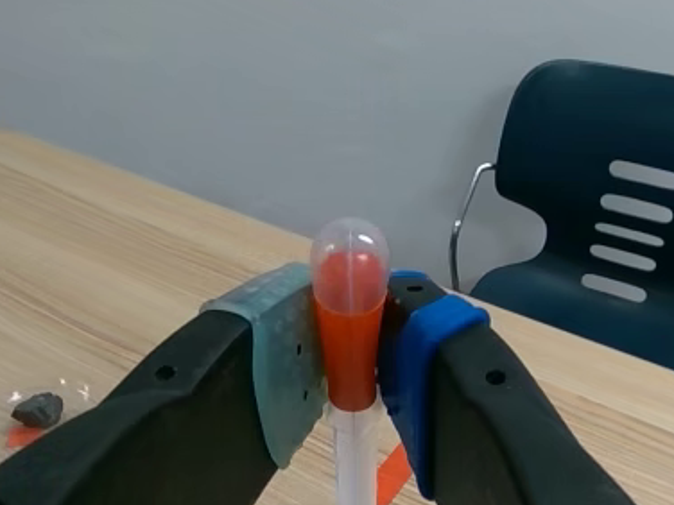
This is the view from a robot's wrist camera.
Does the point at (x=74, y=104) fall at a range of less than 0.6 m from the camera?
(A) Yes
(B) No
(B)
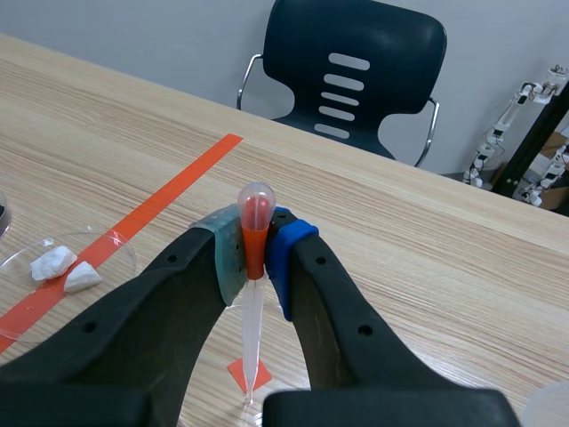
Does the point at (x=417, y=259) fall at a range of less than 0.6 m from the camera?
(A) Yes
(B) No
(A)
